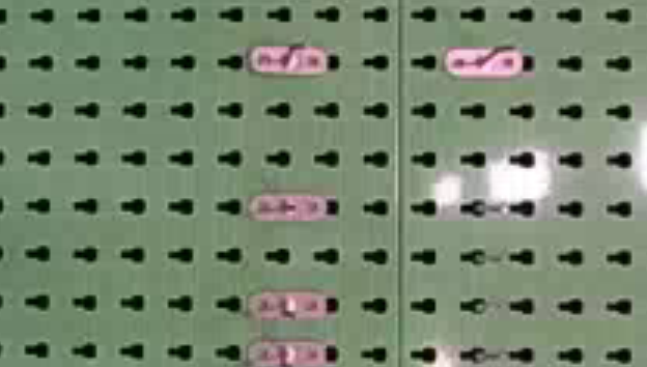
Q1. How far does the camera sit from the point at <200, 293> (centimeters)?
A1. 68.6 cm from the camera.

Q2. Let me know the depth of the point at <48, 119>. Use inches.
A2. 27.3 in.

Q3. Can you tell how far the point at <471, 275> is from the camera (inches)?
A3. 27.2 in from the camera.

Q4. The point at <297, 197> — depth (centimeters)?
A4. Somewhere near 69.2 cm.

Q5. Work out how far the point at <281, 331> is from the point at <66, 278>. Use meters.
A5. They're about 0.230 m apart.

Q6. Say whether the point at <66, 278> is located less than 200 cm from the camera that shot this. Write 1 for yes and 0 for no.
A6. 1

